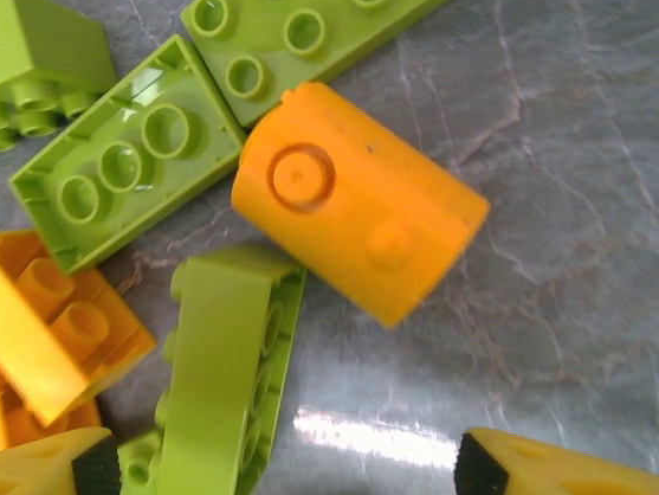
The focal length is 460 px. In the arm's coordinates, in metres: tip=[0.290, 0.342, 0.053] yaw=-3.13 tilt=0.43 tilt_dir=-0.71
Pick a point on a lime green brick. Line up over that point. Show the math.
Lime green brick: at (215, 398)
Where the gripper would land: (328, 382)
Error right in the image: about -0.018 m
Error up in the image: about 0.007 m, ignoring height (the point only appears below the landing spot because of the viewpoint)
Image right, in the arm's axes = (cos(yaw), sin(yaw)) = (cos(-3.13), sin(-3.13)) = (-1.000, -0.012)
Image up, in the arm's axes = (-sin(yaw), cos(yaw)) = (0.012, -1.000)
Move = error right * image right + error up * image up = -0.018 * (-1.000, -0.012) + 0.007 * (0.012, -1.000) = (0.018, -0.007) m
Goal = tip + move = (0.290, 0.342) + (0.018, -0.007) = (0.308, 0.335) m
Length of the move = sqrt(0.018^2 + (-0.007)^2) = 0.019 m
Lined up already (within 0.02 m)? 0.019 < 0.02, so yes
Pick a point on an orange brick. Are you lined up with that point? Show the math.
Orange brick: at (357, 201)
Where the gripper would land: (328, 382)
Error right in the image: about 0.012 m
Error up in the image: about 0.049 m
Image right, in the arm's axes = (cos(yaw), sin(yaw)) = (cos(-3.13), sin(-3.13)) = (-1.000, -0.012)
Image up, in the arm's axes = (-sin(yaw), cos(yaw)) = (0.012, -1.000)
Move = error right * image right + error up * image up = 0.012 * (-1.000, -0.012) + 0.049 * (0.012, -1.000) = (-0.011, -0.049) m
Goal = tip + move = (0.290, 0.342) + (-0.011, -0.049) = (0.279, 0.293) m
Length of the move = sqrt((-0.011)^2 + (-0.049)^2) = 0.050 m
Lined up (within 0.02 m)? 0.050 >= 0.02, so no
